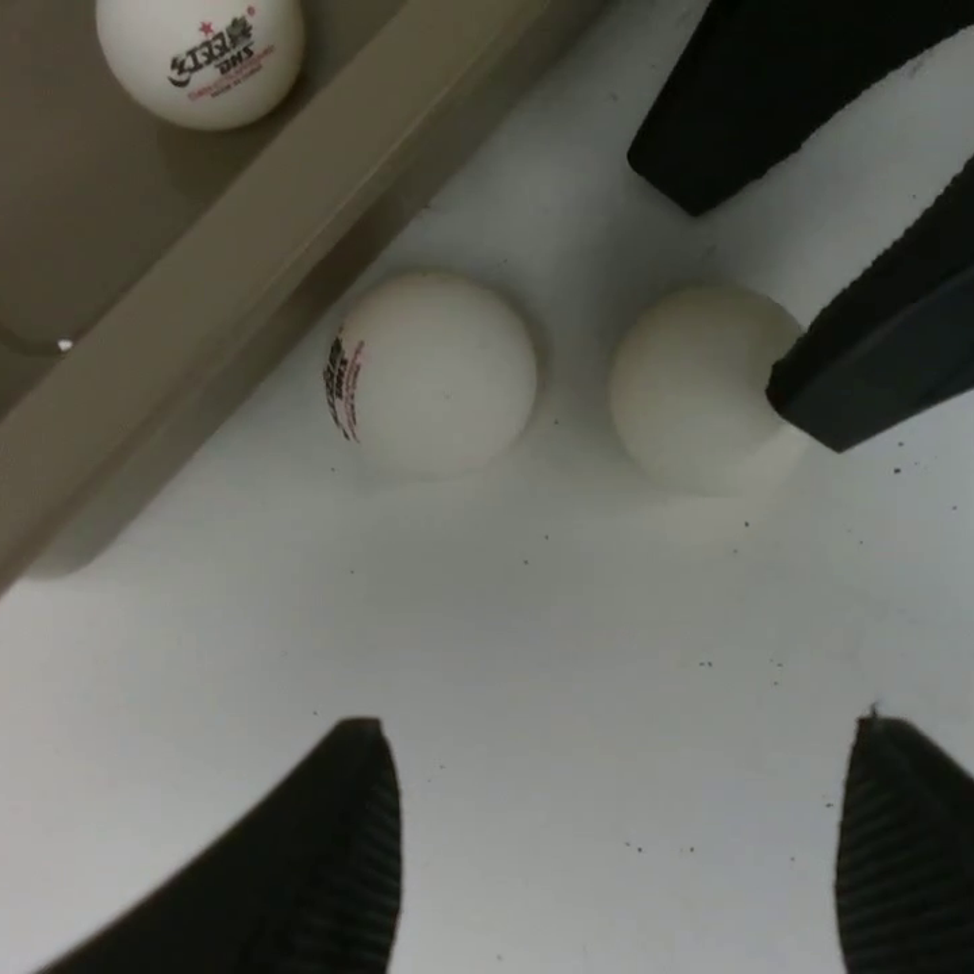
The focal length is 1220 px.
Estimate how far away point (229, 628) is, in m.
0.24
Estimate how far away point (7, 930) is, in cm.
22.2
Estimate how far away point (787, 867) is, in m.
0.23
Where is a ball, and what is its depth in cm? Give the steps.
Pixel: (434, 367)
Edge pixels: (339, 334), (528, 421)
Span in pixels = √((528 − 339)² + (421 − 334)²) = 208 px
True span ≈ 3.9 cm
Depth = focal length × true span / span in pixels = 1220 × 3.9 / 208 = 22.9 cm
